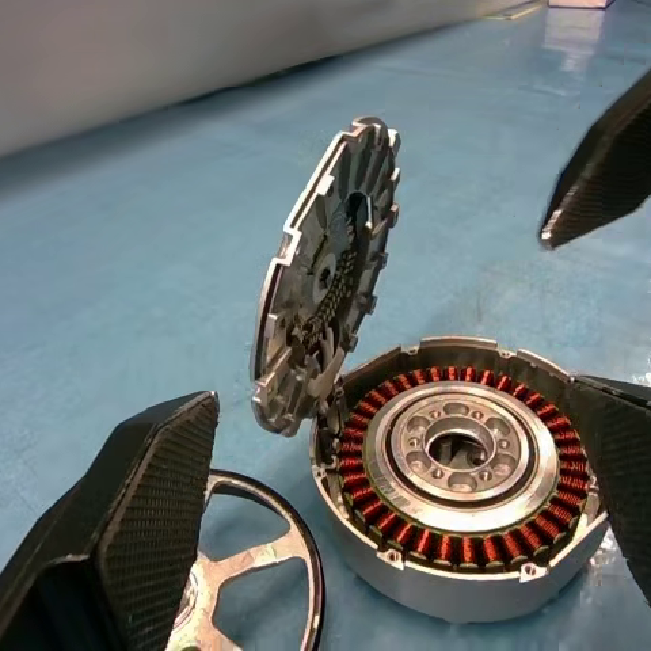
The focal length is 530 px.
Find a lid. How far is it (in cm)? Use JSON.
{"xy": [328, 263], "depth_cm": 13.1}
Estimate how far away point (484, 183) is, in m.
0.341
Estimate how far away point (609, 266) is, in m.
0.271
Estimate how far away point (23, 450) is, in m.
0.193
